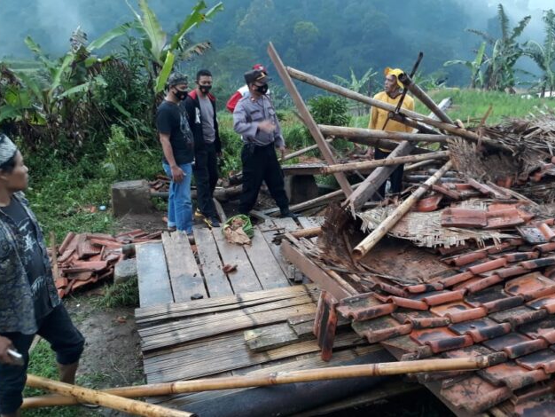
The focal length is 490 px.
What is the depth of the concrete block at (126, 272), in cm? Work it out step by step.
Endpoints: (121, 259), (121, 282)
Real size ≈ 22.6 cm
Size in the image = 282 − 259 = 23 px
Depth = focal length × real size / size in the image = 490 × 22.6 / 23 = 481.5 cm
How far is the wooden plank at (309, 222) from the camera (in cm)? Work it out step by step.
Endpoints: (298, 219), (324, 219)
Real size ≈ 31.3 cm
Size in the image = 324 − 298 = 26 px
Depth = focal length × real size / size in the image = 490 × 31.3 / 26 = 589.9 cm
